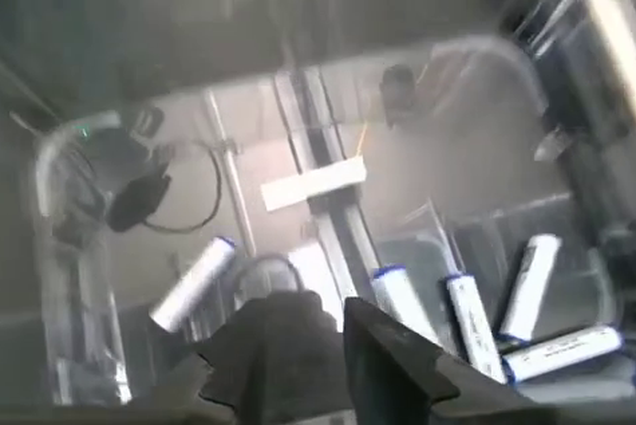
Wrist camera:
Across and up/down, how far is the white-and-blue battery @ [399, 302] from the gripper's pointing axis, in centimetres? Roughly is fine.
5 centimetres right, 3 centimetres down
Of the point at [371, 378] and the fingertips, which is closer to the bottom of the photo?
the point at [371, 378]
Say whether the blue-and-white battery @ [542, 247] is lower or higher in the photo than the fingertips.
higher
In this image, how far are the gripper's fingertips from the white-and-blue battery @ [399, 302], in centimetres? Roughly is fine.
~8 centimetres
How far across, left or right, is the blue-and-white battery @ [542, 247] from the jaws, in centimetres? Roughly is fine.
10 centimetres right
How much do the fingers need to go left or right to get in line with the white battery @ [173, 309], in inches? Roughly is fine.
2 inches left
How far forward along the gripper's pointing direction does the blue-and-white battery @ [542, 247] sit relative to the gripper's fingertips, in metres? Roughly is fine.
~0.07 metres
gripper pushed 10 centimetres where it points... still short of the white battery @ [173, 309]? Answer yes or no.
no
